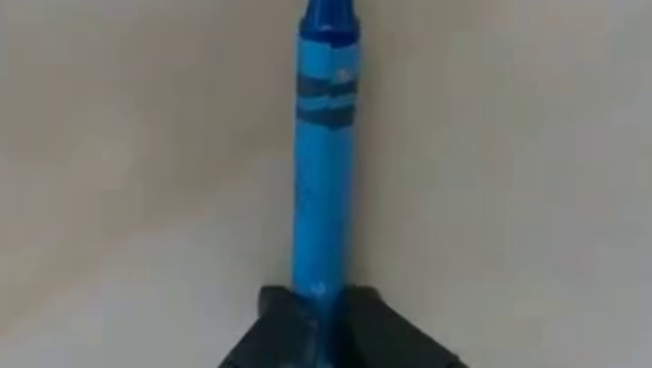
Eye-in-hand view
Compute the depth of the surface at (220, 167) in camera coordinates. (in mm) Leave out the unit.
94
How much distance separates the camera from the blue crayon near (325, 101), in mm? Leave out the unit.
85
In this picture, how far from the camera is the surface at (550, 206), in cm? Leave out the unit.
10.3
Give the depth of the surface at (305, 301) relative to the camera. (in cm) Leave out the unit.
9.7
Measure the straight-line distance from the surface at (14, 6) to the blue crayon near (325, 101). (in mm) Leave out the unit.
42
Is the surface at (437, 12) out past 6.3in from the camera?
No
